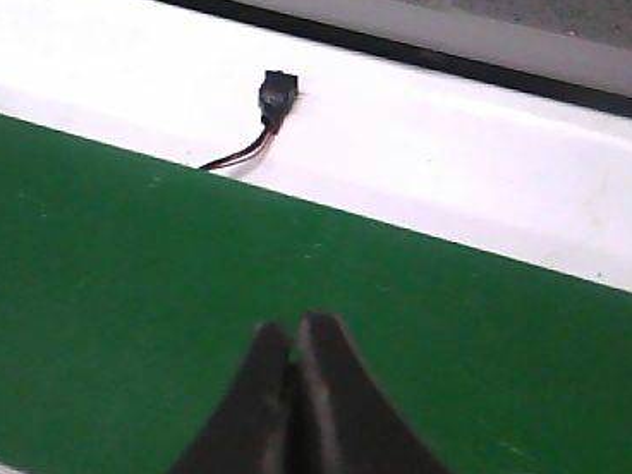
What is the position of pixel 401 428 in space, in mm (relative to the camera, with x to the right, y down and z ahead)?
(8, 19, 87)

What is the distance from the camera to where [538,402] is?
32.0cm

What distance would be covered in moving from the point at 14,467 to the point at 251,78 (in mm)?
285

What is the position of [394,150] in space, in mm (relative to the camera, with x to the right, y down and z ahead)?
(45, -50, 482)

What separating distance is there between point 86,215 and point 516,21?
25.9 cm

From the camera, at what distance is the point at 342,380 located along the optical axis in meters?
0.096

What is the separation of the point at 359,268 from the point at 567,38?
215 millimetres

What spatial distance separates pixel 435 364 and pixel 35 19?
1.211 ft

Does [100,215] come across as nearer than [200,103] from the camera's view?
Yes

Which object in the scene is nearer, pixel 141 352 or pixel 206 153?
pixel 141 352

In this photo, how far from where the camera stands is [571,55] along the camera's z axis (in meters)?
0.487

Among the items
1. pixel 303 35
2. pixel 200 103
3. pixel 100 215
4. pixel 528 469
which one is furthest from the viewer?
pixel 303 35

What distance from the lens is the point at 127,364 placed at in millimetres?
325

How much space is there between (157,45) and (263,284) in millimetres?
246

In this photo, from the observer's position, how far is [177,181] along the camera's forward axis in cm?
37.7

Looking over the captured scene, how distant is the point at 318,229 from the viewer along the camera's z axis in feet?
1.190

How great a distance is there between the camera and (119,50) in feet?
1.730

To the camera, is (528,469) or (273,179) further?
(273,179)

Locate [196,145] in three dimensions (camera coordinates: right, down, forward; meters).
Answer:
(-0.069, -0.053, 0.481)

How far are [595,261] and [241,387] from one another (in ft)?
1.233

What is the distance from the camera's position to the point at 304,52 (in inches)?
20.82

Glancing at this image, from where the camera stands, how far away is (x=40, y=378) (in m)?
0.321

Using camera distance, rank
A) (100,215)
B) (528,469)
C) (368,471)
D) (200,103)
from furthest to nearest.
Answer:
(200,103), (100,215), (528,469), (368,471)
